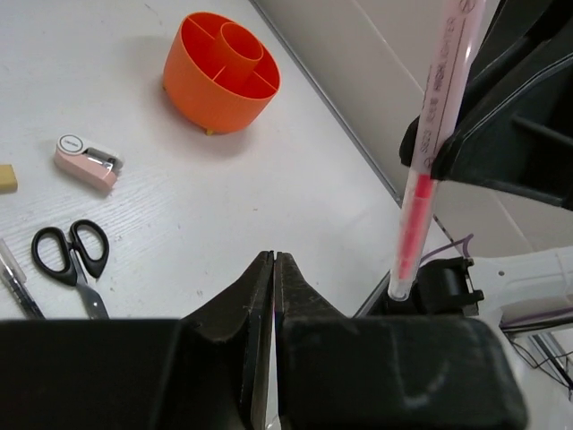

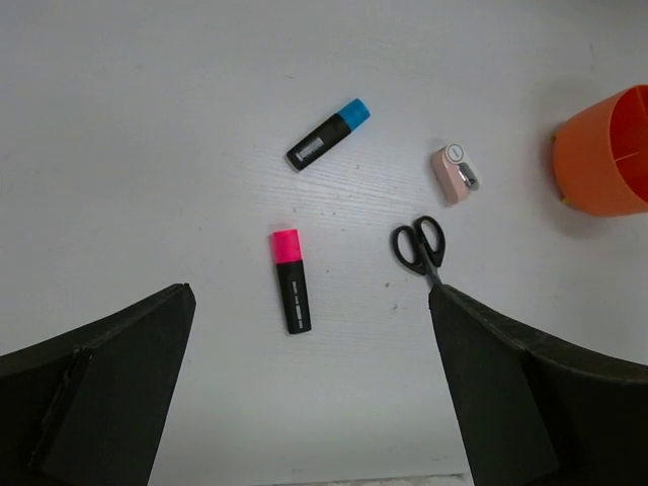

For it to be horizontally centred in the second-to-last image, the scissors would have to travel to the right.
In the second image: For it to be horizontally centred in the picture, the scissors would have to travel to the left.
